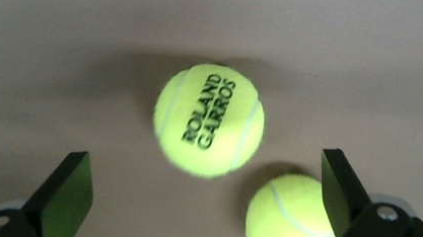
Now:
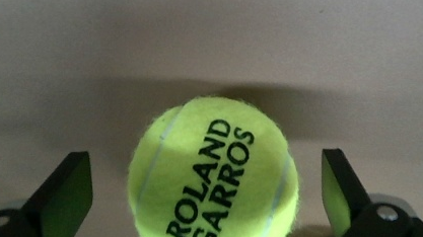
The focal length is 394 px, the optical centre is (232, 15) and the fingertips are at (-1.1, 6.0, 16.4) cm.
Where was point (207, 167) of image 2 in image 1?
[207, 99]
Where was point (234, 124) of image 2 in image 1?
[223, 76]
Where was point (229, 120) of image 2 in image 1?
[220, 74]
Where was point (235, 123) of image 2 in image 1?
[224, 76]
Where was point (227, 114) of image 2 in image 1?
[219, 72]
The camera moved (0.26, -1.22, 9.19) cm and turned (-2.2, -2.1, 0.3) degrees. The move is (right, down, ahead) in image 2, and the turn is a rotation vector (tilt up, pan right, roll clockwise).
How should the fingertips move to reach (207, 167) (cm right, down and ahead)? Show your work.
Match in image 1: (207, 99)
Lens distortion: small
With the camera's turn undone = (207, 99) rotated by (2.2, 2.1, -0.3) degrees = (222, 83)
Parallax in y = 83 − 167 = -84 px
Pixels from centre = 83 − 15 = 68 px
Depth = (focal length × move down − pixels from centre × move ahead) ÷ parallax = (394 × (-1.22) − 68 × 9.19) ÷ (-84) = (-480.68 − 624.92) ÷ (-84) = -1105.6 ÷ (-84) = 13.2 cm
Right of the camera = (x − centre x) × depth ÷ focal length = (207 − 232) × 13.2 ÷ 394 = -0.8 cm
Down from the camera = (y − centre y) × depth ÷ focal length = (167 − 15) × 13.2 ÷ 394 = 5.1 cm
Offset = (right, down, depth) − fingertips = (-0.8, 5.1, 13.2) − (-1.1, 6.0, 16.4) = (0.3, -0.9, -3.2) cm
Between the fingers? maybe
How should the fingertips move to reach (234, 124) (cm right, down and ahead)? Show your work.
Match in image 1: (223, 76)
Lens distortion: small
With the camera's turn undone = (223, 76) rotated by (2.2, 2.1, -0.3) degrees = (238, 61)
Parallax in y = 61 − 124 = -63 px
Pixels from centre = 61 − 15 = 46 px
Depth = (focal length × move down − pixels from centre × move ahead) ÷ parallax = (394 × (-1.22) − 46 × 9.19) ÷ (-63) = (-480.68 − 422.74) ÷ (-63) = -903.42 ÷ (-63) = 14.3 cm
Right of the camera = (x − centre x) × depth ÷ focal length = (234 − 232) × 14.3 ÷ 394 = 0.1 cm
Down from the camera = (y − centre y) × depth ÷ focal length = (124 − 15) × 14.3 ÷ 394 = 4.0 cm
Offset = (right, down, depth) − fingertips = (0.1, 4.0, 14.3) − (-1.1, 6.0, 16.4) = (1.2, -2.0, -2.1) cm
Between the fingers? no
